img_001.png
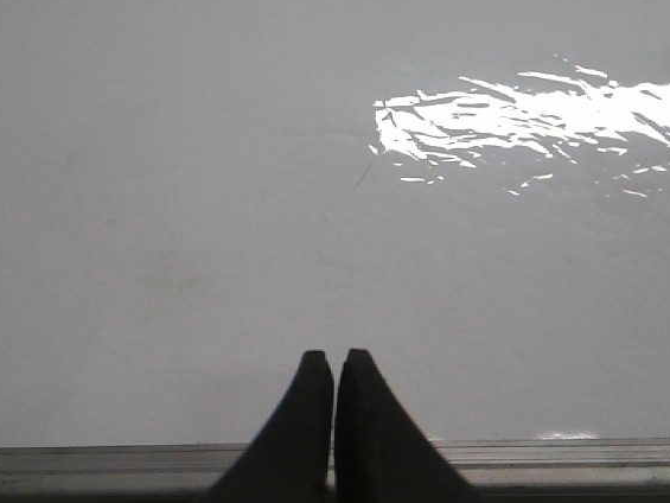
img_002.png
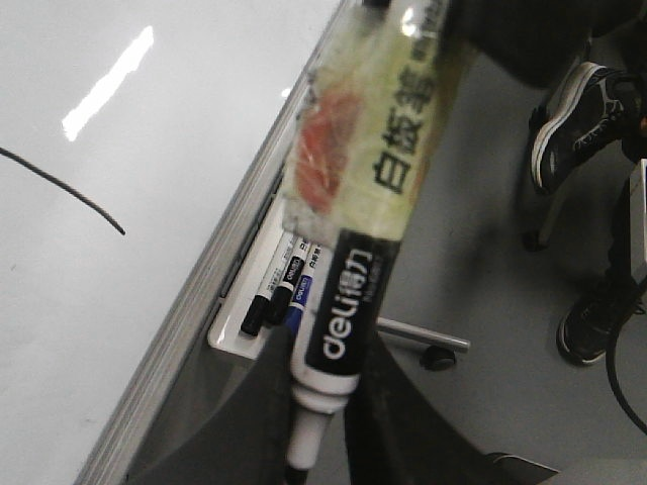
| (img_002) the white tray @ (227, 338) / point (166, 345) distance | 17.0 centimeters |
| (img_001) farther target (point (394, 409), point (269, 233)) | Point (269, 233) |
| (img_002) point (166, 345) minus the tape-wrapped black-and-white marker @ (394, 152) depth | 15.5 centimeters |
